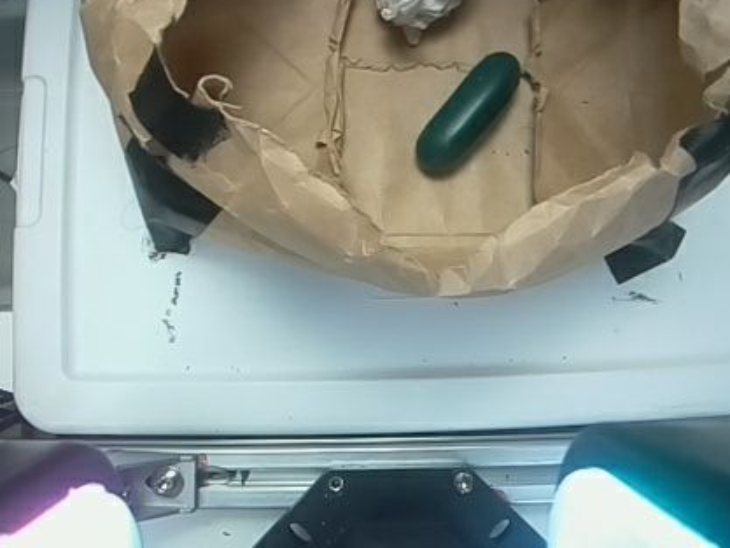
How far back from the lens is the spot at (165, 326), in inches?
11.5 inches
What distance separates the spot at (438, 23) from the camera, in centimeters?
31.1 centimeters
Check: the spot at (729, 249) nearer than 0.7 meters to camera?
yes
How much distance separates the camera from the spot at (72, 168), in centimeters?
29.8 centimeters
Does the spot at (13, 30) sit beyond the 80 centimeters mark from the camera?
no
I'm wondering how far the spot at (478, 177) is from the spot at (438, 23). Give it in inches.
3.4 inches
